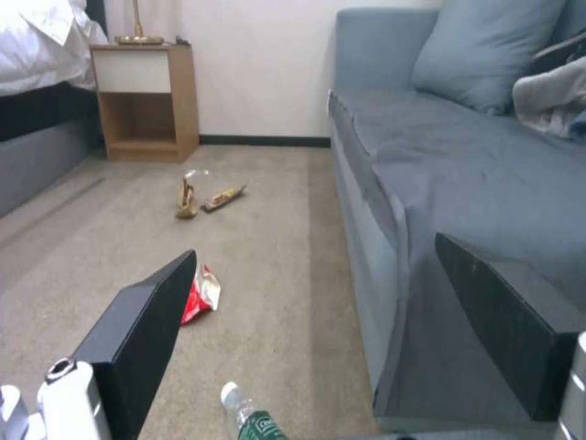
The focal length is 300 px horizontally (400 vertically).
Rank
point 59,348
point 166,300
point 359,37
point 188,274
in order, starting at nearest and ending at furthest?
point 166,300 < point 188,274 < point 59,348 < point 359,37

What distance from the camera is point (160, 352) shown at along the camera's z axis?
0.10m

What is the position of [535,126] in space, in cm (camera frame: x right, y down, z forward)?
(62.1, -17.0, 76.1)

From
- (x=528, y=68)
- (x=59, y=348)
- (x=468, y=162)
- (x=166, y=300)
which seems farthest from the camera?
(x=528, y=68)

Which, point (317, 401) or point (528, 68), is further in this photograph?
point (528, 68)

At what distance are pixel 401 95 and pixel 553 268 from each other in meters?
0.95

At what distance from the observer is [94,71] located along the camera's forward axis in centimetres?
145.8

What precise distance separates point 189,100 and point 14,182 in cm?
82.9

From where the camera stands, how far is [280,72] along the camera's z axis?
1.75 meters

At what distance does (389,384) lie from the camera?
346 mm

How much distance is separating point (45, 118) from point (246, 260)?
1.10 metres

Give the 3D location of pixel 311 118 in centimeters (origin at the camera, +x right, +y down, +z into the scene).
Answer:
(11.5, -44.2, 181.8)

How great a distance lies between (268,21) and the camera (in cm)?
167.0

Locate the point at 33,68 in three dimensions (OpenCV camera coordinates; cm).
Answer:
(-99.5, -42.3, 114.7)

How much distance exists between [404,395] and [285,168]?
1240mm

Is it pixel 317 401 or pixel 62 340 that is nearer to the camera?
pixel 317 401

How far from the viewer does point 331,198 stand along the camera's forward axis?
1.26 meters

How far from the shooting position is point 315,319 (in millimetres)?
706

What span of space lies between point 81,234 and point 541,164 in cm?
124.2

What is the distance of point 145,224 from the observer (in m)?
1.06

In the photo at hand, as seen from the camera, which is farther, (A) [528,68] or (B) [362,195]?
(A) [528,68]

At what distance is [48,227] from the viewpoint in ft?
3.38

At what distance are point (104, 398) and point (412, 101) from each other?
46.80 inches
